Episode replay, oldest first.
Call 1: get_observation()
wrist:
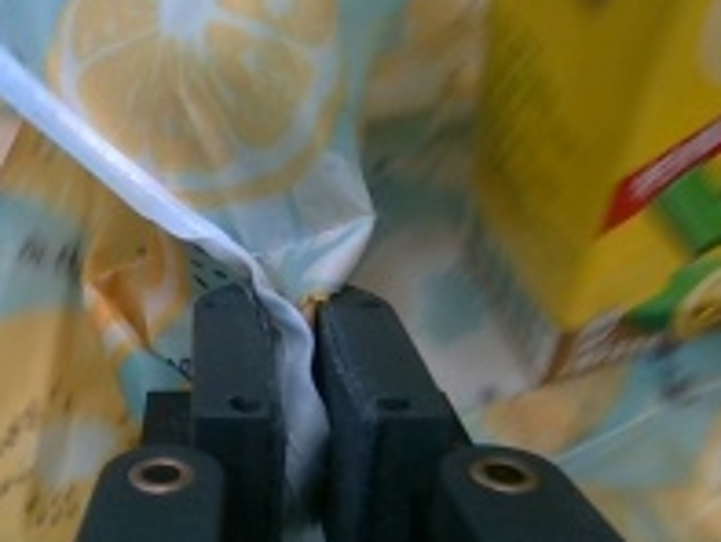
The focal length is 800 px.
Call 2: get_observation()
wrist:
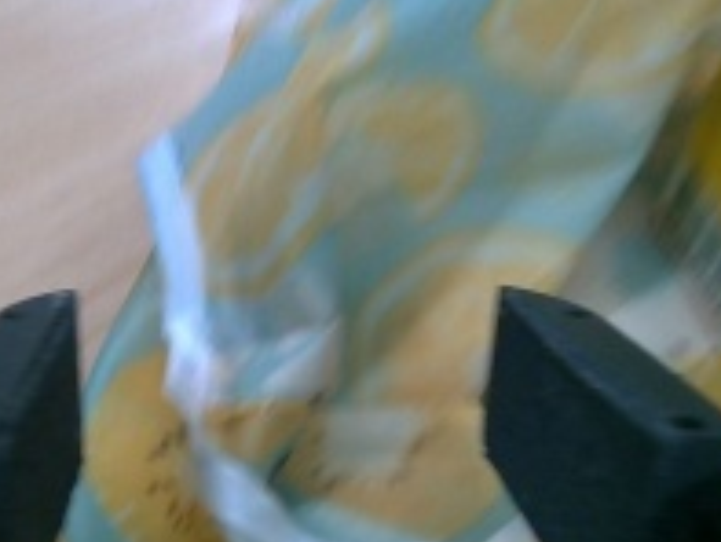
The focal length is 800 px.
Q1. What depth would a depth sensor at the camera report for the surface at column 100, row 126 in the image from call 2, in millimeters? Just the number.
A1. 229

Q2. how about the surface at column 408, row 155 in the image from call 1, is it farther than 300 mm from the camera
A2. no

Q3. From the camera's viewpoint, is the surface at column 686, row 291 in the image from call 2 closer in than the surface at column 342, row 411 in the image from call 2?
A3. no

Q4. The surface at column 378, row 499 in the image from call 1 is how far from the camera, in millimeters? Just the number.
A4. 77

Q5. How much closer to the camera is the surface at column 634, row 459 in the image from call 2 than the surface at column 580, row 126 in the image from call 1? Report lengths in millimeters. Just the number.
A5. 46

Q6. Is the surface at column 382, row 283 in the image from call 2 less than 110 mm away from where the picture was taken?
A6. no

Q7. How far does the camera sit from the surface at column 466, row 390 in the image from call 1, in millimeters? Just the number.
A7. 171

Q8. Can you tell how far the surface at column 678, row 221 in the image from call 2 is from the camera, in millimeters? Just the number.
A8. 191

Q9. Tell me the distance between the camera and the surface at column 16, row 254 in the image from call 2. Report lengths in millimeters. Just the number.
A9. 201

